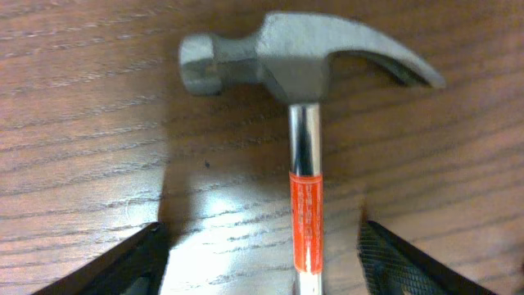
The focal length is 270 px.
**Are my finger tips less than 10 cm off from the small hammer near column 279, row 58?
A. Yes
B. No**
A

